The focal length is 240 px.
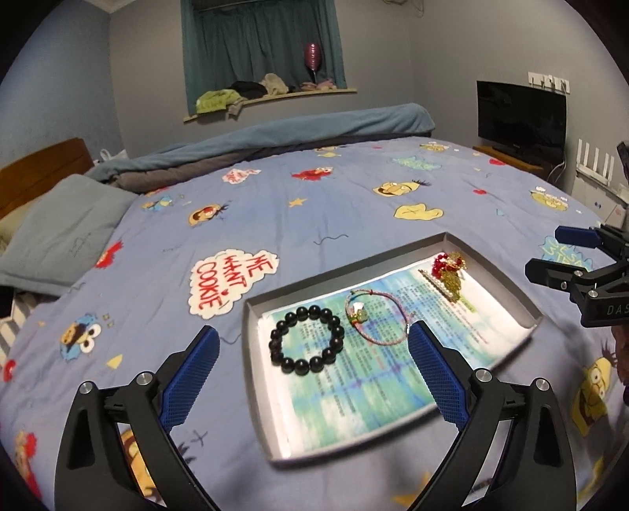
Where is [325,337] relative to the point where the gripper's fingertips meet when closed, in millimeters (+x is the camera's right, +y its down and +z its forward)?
(12, 49, 124)

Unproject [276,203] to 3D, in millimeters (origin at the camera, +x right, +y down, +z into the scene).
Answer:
(-91, -135, 568)

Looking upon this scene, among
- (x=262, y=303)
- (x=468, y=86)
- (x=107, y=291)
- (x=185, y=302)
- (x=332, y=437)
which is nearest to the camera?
(x=332, y=437)

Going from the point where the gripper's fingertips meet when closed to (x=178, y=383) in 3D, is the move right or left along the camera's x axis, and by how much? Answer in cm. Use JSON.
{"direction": "left", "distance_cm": 4.7}

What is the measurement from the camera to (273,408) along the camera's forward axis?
194 millimetres

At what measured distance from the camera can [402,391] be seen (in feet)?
0.615

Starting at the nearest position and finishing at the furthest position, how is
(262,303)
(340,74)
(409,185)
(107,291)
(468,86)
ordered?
1. (262,303)
2. (107,291)
3. (409,185)
4. (468,86)
5. (340,74)

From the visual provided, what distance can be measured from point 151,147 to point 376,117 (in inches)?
76.03

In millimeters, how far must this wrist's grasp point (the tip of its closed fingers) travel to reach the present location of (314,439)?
122

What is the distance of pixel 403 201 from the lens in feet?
1.601

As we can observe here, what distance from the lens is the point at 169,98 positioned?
4.878 feet

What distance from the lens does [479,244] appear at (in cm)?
32.8

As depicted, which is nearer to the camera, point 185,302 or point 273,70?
point 185,302

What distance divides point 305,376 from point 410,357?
0.106 m

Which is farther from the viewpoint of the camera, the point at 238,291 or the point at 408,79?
the point at 408,79

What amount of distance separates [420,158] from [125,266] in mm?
933

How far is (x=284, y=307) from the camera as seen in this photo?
0.960ft

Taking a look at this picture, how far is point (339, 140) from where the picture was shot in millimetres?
1037

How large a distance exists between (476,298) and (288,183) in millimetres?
582

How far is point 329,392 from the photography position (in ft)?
0.661

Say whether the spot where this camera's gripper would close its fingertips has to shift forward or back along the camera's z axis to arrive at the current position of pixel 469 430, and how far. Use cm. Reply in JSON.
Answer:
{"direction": "back", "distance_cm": 8.8}

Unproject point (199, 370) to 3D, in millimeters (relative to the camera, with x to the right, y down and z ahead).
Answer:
(-48, 46, 85)

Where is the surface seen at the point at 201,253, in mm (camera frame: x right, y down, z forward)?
(-216, -13, 430)

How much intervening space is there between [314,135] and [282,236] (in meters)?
0.791

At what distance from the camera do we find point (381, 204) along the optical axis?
487 mm

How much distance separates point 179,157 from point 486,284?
1.172 m

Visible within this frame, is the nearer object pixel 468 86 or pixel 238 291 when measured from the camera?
pixel 238 291
